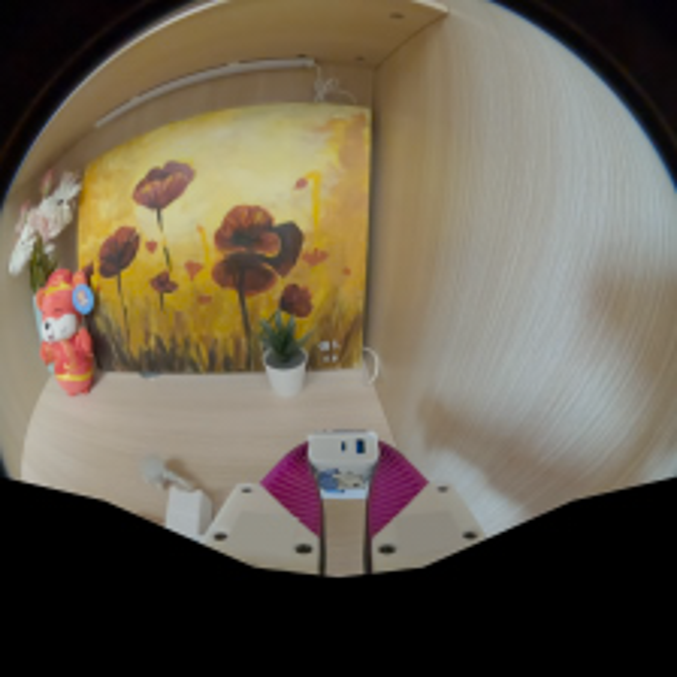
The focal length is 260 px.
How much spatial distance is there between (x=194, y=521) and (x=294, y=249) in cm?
33.3

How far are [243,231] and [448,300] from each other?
0.858ft

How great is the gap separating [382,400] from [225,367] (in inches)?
9.41

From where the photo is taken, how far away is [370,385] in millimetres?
393

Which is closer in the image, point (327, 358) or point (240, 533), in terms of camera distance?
point (240, 533)

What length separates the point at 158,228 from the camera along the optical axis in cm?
27.9

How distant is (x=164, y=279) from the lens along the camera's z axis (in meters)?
0.309

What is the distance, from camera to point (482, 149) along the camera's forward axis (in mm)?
115

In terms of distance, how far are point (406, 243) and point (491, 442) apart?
203 millimetres

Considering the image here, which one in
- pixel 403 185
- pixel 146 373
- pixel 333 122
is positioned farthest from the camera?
pixel 146 373

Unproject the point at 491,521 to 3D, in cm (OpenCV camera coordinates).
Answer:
(10.1, 12.2, 11.9)

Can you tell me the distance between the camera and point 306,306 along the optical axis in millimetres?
360

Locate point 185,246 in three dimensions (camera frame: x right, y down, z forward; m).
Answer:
(-0.207, -0.123, 0.298)

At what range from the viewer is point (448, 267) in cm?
18.3

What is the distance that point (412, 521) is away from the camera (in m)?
0.074

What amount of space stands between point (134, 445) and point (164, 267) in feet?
0.830

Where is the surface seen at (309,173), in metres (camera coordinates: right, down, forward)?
(-0.037, -0.208, 0.289)

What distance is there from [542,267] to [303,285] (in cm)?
29.3

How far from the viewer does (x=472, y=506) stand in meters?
0.144

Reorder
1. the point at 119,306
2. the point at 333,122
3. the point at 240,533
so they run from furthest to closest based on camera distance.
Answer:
1. the point at 119,306
2. the point at 333,122
3. the point at 240,533

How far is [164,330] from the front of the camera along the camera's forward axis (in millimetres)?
338

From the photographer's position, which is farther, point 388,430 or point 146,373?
point 146,373

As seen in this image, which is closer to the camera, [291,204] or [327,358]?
[291,204]
